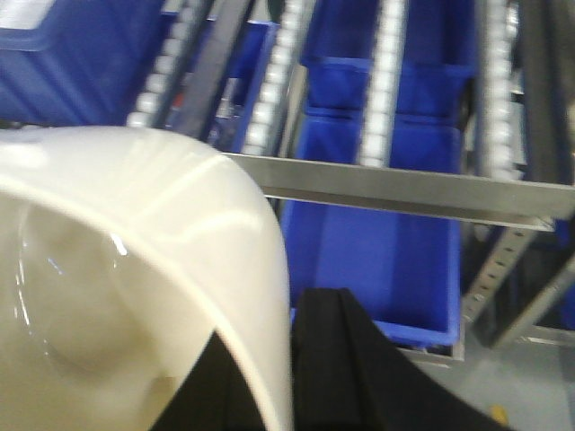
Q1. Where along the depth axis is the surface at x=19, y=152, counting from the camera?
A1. 8.7 centimetres

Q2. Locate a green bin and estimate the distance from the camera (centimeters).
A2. I can't spot any green bin.

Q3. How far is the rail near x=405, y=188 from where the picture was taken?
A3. 53.8 centimetres

